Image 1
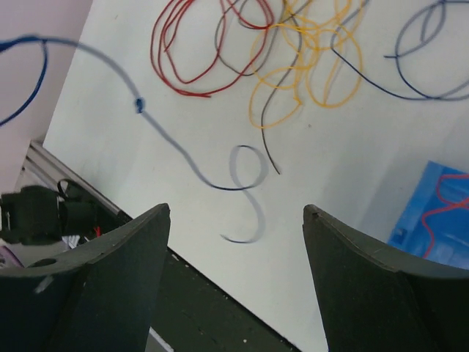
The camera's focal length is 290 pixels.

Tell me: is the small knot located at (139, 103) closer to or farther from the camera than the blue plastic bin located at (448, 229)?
farther
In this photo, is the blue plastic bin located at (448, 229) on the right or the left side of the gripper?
right
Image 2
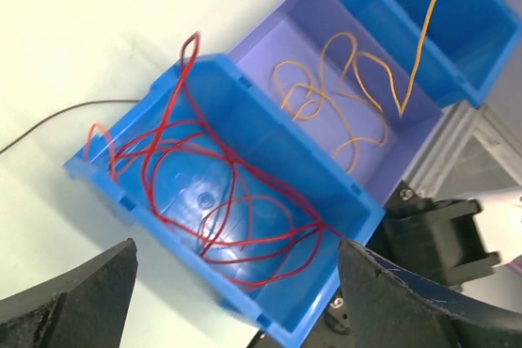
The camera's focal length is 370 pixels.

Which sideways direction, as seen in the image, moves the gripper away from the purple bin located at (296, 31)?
left
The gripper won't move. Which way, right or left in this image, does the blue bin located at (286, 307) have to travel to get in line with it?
left
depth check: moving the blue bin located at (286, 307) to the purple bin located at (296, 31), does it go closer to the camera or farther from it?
farther
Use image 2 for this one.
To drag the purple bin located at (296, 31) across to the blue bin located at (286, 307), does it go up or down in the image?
down
